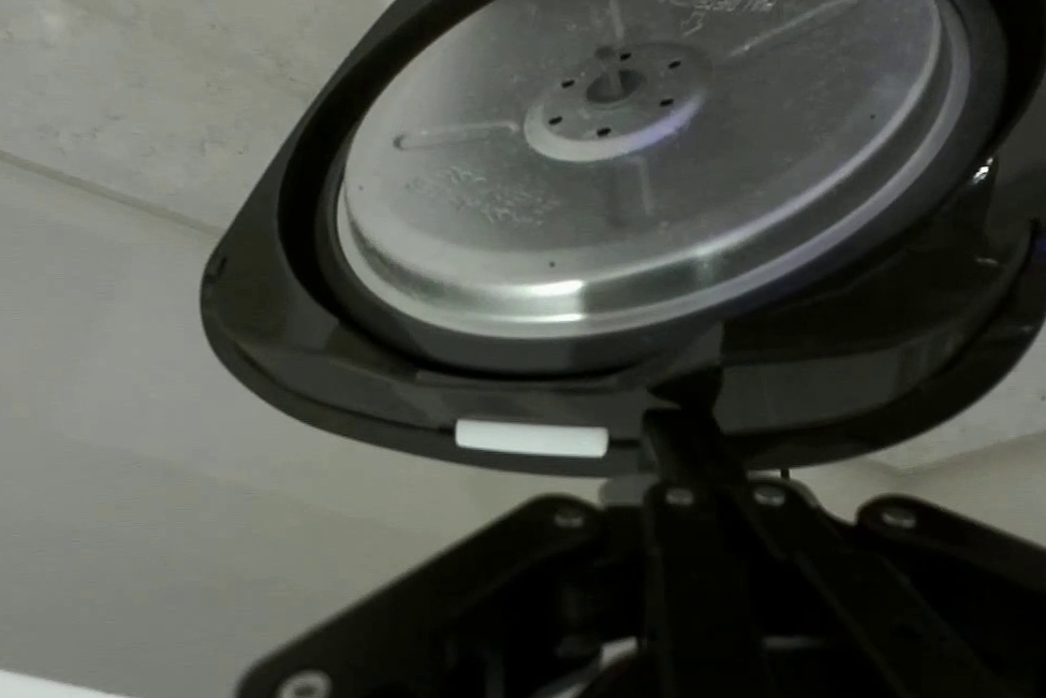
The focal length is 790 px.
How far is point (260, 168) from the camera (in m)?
0.68
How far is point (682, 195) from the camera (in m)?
0.19
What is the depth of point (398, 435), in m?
0.21
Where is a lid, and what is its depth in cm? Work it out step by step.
Pixel: (634, 145)
Opposite edges: (347, 163), (928, 163)
Span in pixels = 928 - 347 = 581 px
True span ≈ 16.3 cm
Depth = focal length · true span / span in pixels = 790 · 16.3 / 581 = 22.2 cm
